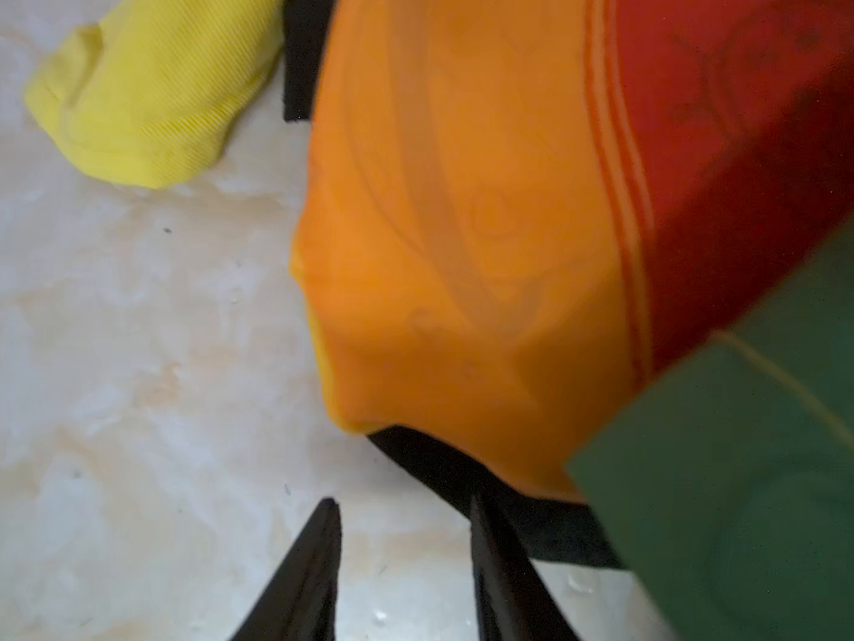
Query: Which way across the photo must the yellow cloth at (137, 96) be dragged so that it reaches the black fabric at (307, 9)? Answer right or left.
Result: Right.
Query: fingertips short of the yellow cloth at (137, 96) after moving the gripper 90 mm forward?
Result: No.
